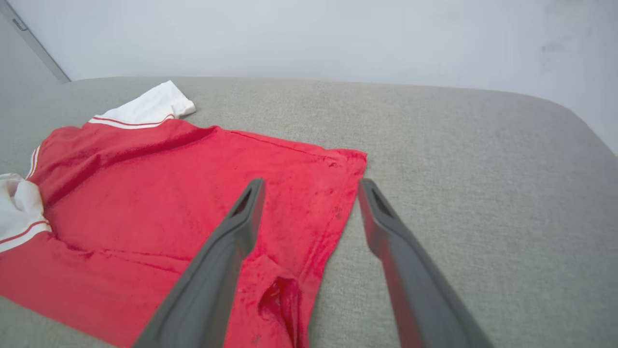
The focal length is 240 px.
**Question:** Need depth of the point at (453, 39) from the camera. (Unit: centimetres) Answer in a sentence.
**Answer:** That's 47.7 cm.

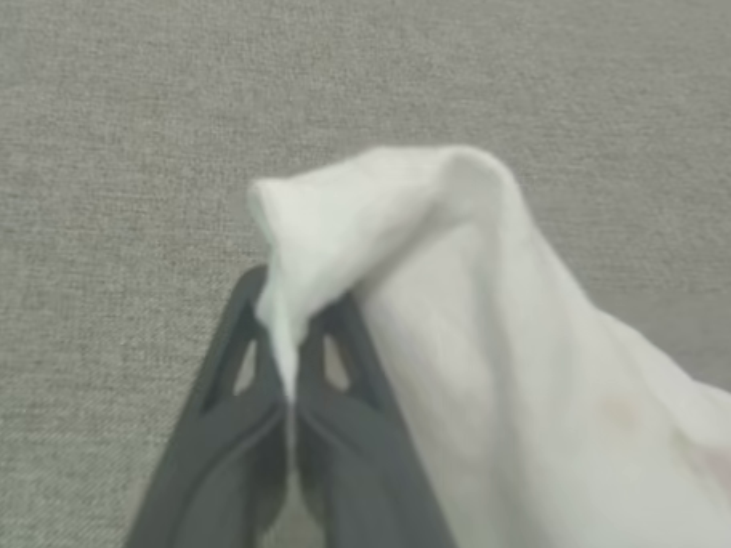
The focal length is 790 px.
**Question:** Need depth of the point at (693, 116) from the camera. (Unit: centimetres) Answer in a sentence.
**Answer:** That's 28.1 cm.

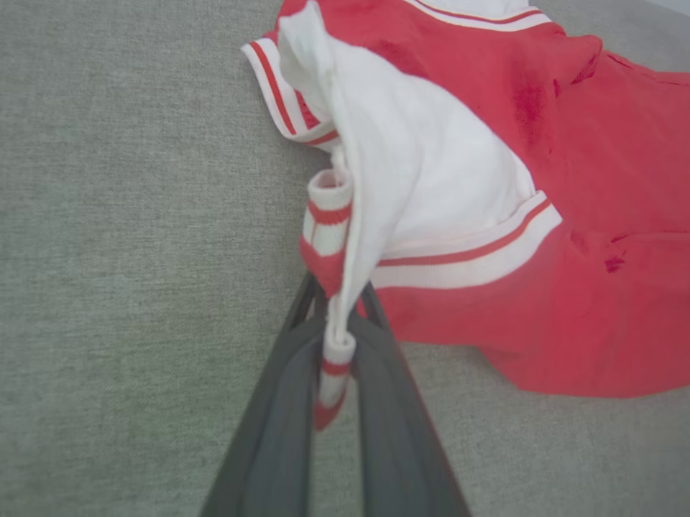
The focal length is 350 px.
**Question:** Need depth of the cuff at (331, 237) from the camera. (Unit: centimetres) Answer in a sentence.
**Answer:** That's 8.1 cm.

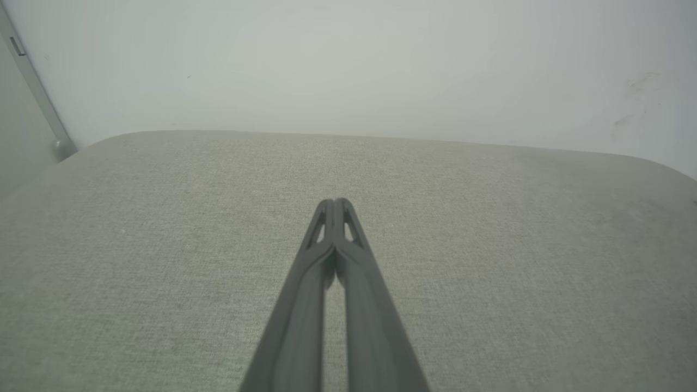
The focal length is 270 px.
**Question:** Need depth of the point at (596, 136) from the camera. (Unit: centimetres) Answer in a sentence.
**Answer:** That's 68.0 cm.

